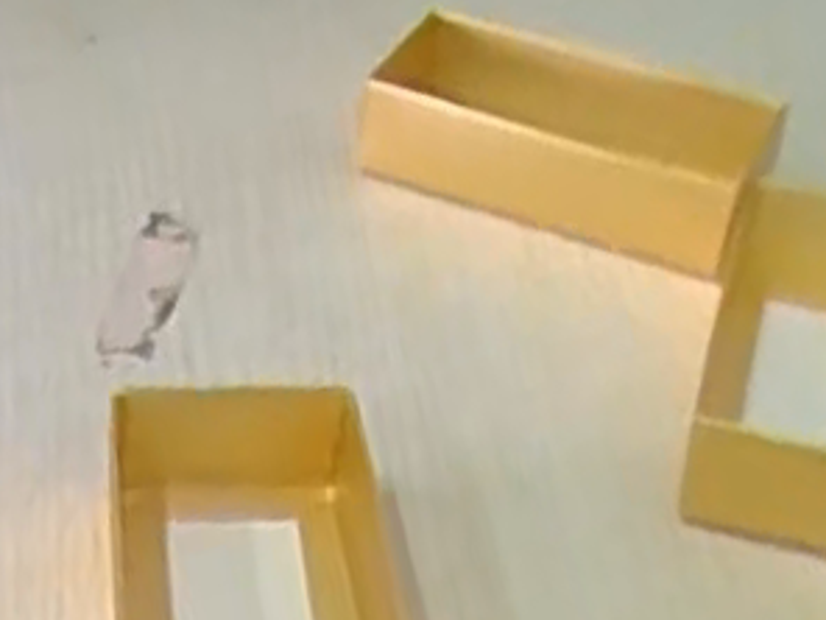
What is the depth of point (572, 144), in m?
0.525
